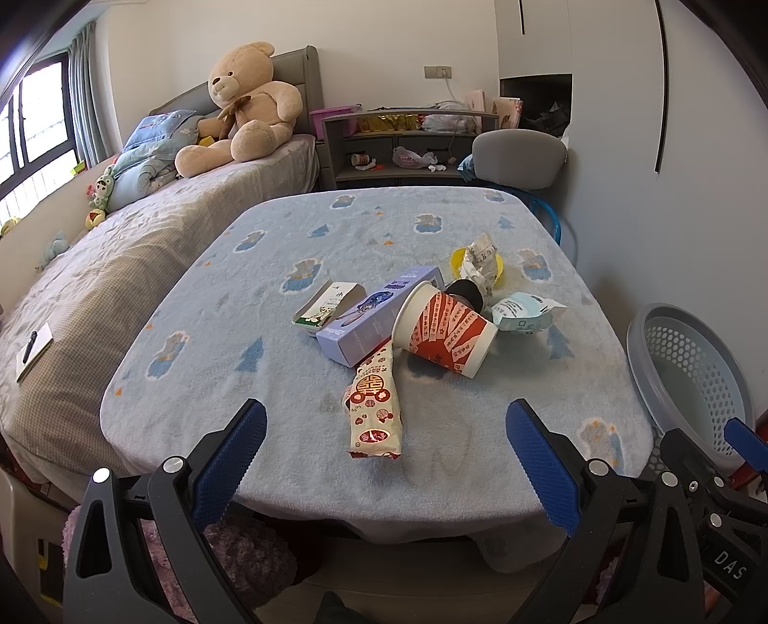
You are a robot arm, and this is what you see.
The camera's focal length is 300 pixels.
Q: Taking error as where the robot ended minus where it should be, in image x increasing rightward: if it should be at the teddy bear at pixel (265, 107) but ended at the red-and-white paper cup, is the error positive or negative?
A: positive
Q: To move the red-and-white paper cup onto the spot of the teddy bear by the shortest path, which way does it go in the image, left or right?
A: left
